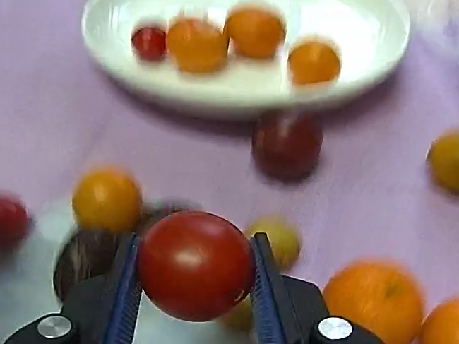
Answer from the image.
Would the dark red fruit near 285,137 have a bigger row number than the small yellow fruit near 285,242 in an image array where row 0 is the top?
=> no
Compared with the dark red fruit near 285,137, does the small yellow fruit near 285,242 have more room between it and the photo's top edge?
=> yes
